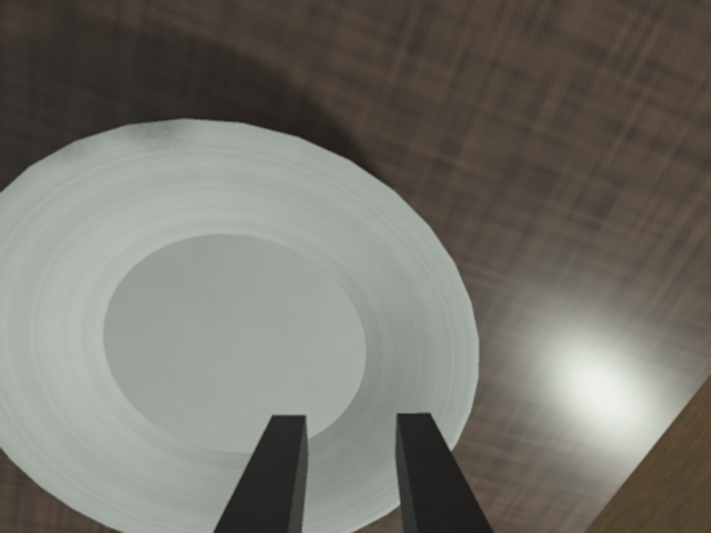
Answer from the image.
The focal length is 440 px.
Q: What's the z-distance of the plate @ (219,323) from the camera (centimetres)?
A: It's roughly 15.0 cm from the lens.
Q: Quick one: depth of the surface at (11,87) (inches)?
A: The depth is 4.8 in.
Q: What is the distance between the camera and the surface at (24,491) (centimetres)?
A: The surface at (24,491) sits about 18.3 cm away.
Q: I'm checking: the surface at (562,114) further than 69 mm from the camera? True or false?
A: True
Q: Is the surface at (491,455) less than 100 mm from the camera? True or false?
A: False
